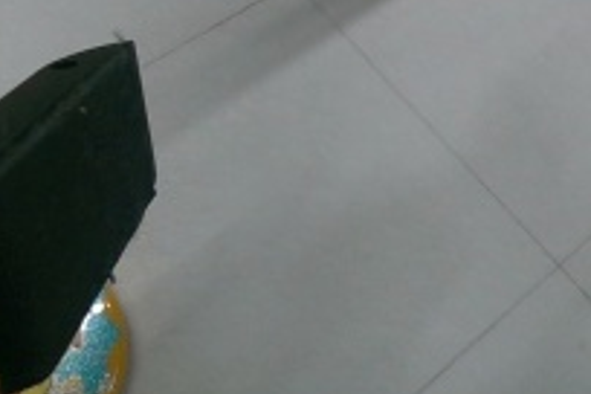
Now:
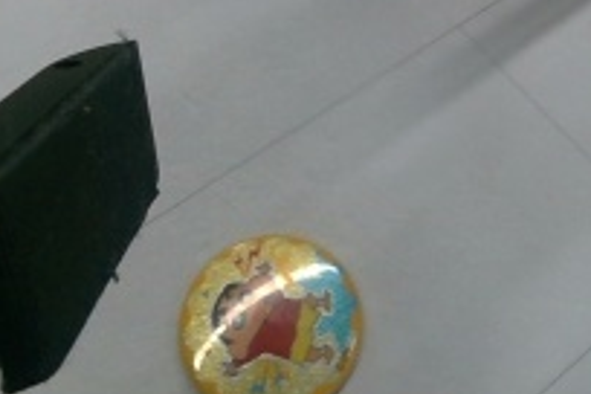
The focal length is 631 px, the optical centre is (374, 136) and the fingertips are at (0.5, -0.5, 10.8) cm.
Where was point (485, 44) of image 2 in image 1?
[325, 3]
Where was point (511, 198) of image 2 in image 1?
[344, 192]
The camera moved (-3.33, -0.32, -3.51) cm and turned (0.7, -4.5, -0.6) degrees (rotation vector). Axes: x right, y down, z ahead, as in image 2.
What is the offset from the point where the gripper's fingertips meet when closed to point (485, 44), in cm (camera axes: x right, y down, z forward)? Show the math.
Match in image 1: (325, 3)
Lens distortion: small
Corrected for the turn = (325, 3) rotated by (-0.7, 4.5, 0.6) degrees = (376, 11)
Shift in x = 376 - 485 = -109 px
Pixels from centre = 376 - 374 = 2 px
Depth = (focal length · move right - pixels from centre · move ahead) / shift = (631 · (-3.33) - 2 · (-3.51)) / (-109) = (-2101.23 - (-7.02)) / (-109) = -2094.21 / (-109) = 19.2 cm
Right of the camera = (x - centre x) · depth / focal length = (485 - 374) · 19.2 / 631 = 3.4 cm
Down from the camera = (y - centre y) · depth / focal length = (44 - 136) · 19.2 / 631 = -2.8 cm
From the fingertips = (right, down, depth) - fingertips = (3.4, -2.8, 19.2) - (0.5, -0.5, 10.8) = (2.9, -2.3, 8.4) cm
Is that point where the fingertips would close? no
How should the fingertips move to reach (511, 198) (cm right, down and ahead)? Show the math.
Match in image 1: (344, 192)
Lens distortion: small
Corrected for the turn = (344, 192) rotated by (-0.7, 4.5, 0.6) degrees = (393, 200)
Shift in x = 393 - 511 = -118 px
Pixels from centre = 393 - 374 = 19 px
Depth = (focal length · move right - pixels from centre · move ahead) / shift = (631 · (-3.33) - 19 · (-3.51)) / (-118) = (-2101.23 - (-66.69)) / (-118) = -2034.54 / (-118) = 17.2 cm
Right of the camera = (x - centre x) · depth / focal length = (511 - 374) · 17.2 / 631 = 3.7 cm
Down from the camera = (y - centre y) · depth / focal length = (198 - 136) · 17.2 / 631 = 1.7 cm
From the fingertips = (right, down, depth) - fingertips = (3.7, 1.7, 17.2) - (0.5, -0.5, 10.8) = (3.2, 2.2, 6.4) cm
Is that point where the fingertips would close? no
